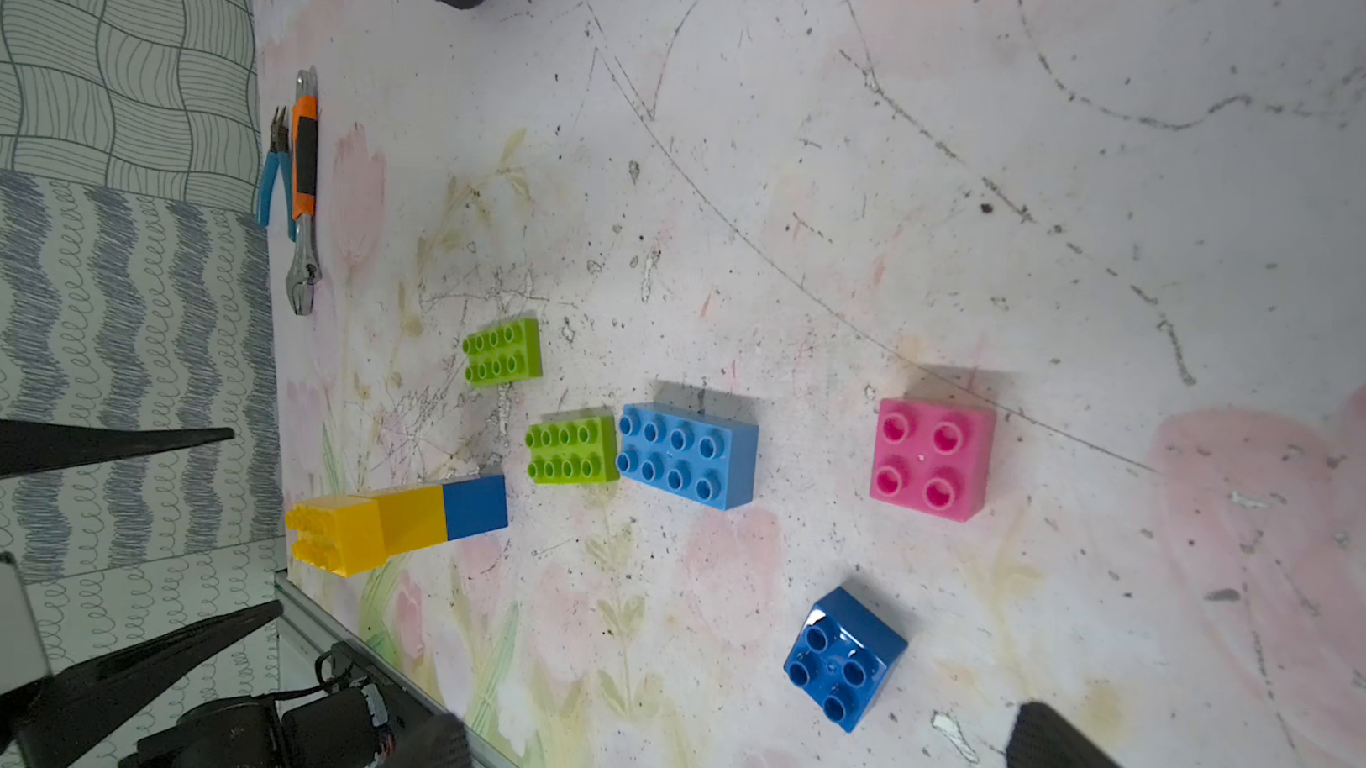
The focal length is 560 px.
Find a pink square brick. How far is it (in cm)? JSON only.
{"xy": [933, 439], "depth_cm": 17.0}
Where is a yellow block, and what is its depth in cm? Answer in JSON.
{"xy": [412, 506], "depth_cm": 31.1}
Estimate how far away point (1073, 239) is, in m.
0.166
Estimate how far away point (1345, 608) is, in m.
0.137
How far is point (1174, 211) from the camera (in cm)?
15.1
